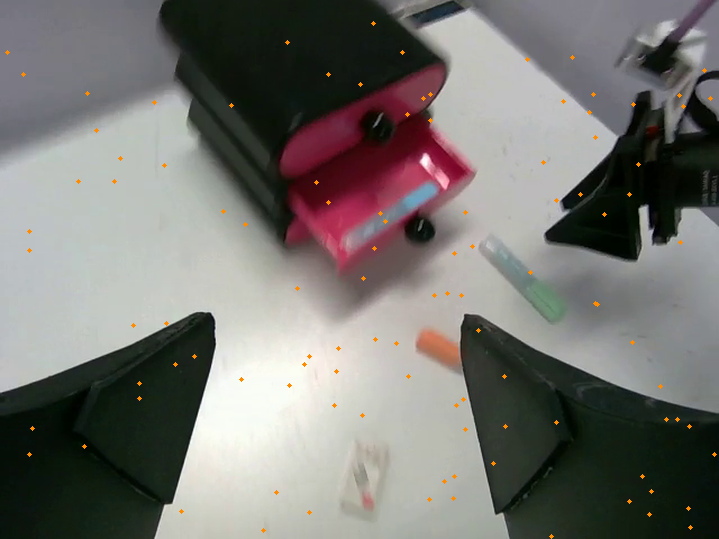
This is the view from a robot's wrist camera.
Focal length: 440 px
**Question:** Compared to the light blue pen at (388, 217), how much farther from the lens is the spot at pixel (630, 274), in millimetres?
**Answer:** approx. 110 millimeters

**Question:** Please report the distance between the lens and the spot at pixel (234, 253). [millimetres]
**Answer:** approx. 483 millimeters

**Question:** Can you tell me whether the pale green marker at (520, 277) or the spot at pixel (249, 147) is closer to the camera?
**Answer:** the spot at pixel (249, 147)

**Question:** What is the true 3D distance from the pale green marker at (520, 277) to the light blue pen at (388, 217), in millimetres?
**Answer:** approx. 190 millimeters

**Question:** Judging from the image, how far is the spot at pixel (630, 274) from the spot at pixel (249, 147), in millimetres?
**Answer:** approx. 457 millimeters

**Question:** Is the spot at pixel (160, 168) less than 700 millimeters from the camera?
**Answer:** yep

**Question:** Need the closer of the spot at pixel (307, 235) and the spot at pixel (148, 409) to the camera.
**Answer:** the spot at pixel (148, 409)

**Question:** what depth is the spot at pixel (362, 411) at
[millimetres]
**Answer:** approx. 423 millimeters

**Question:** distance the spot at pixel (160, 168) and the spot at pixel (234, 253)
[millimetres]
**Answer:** approx. 148 millimeters

